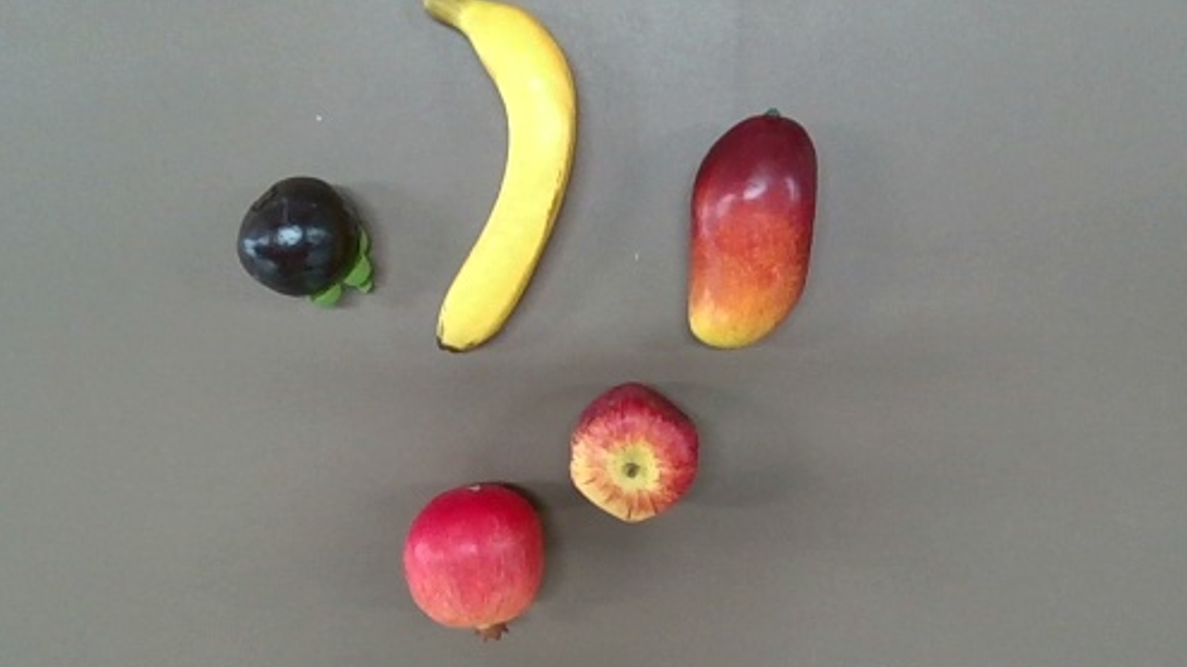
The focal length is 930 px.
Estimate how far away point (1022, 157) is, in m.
0.49
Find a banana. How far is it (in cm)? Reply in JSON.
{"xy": [523, 63], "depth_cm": 46.4}
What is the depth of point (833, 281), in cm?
51.3
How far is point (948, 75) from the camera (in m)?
0.49
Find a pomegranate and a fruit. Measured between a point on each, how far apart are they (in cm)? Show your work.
Pomegranate: at (475, 538), depth: about 48.5 cm
Fruit: at (631, 440), depth: about 47.8 cm
Gap in the image plane: about 9.7 cm
Depth gap = 48.5 - 47.8 = 0.7 cm
Straight-line distance = sqrt(gap in the image plane^2 + depth gap^2) = sqrt(9.7^2 + 0.7^2) = 9.7 cm
